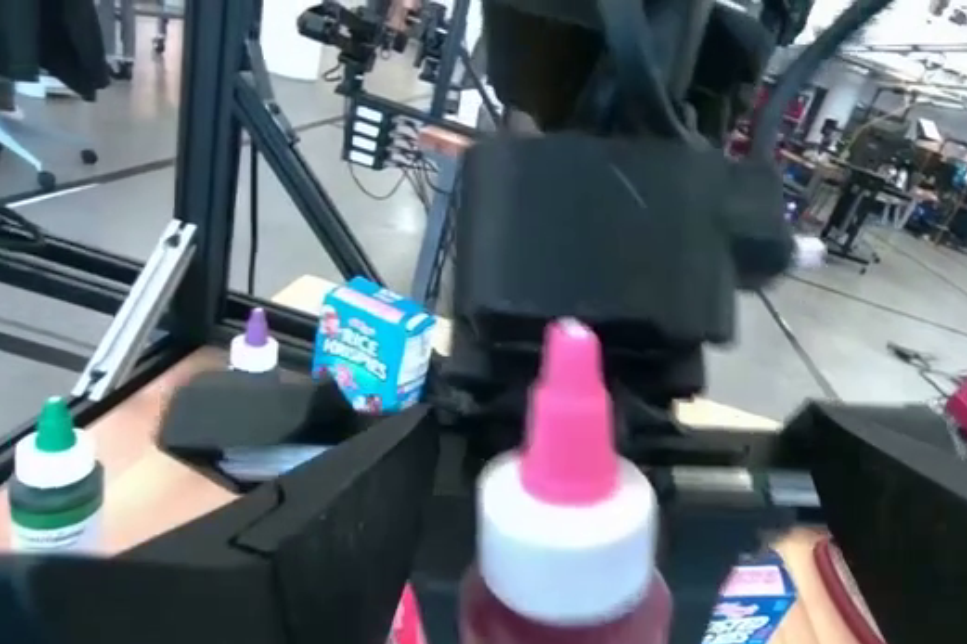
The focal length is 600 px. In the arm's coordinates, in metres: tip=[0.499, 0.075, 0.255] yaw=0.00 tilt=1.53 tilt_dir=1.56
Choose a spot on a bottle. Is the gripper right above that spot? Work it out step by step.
Bottle: pixel (567, 529)
Spot straight below the gripper: (630, 431)
Gap right in the picture ≈ -0.010 m
Gap up in the picture ≈ -0.025 m
Picture right, in the arm's axes = (cos(yaw), sin(yaw)) = (cos(0.00), sin(0.00)) = (1.000, 0.000)
Picture up, in the arm's axes = (-sin(yaw), cos(yaw)) = (0.000, 1.000)
Move = gap right · picture right + gap up · picture up = -0.010 · (1.000, 0.000) + (-0.025) · (0.000, 1.000) = (-0.010, -0.025) m
Target = tip + move = (0.499, 0.075) + (-0.010, -0.025) = (0.489, 0.050) m
Length of the move = √((-0.010)² + (-0.025)²) = 0.027 m
Lined up (within 0.02 m)? 0.027 ≥ 0.02, so no
